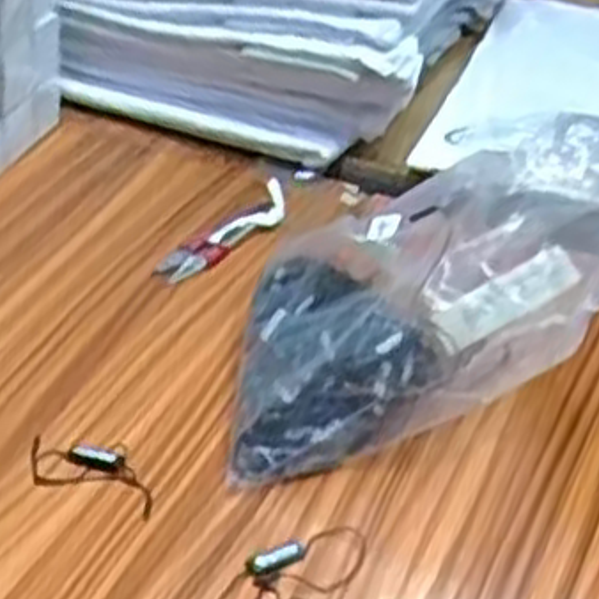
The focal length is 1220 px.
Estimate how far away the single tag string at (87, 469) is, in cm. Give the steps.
Opposite edges: (29, 452), (152, 491)
True span across the line of sight ≈ 6.4 cm
Span in pixels = √((152 − 29)² + (491 − 452)²) = 129 px
Depth = focal length × true span / span in pixels = 1220 × 6.4 / 129 = 60.5 cm
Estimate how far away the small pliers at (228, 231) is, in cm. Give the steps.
Opposite edges: (167, 282), (284, 193)
True span across the line of sight ≈ 9.4 cm
Span in pixels = √((284 − 167)² + (282 − 193)²) = 147 px
Depth = focal length × true span / span in pixels = 1220 × 9.4 / 147 = 78.0 cm
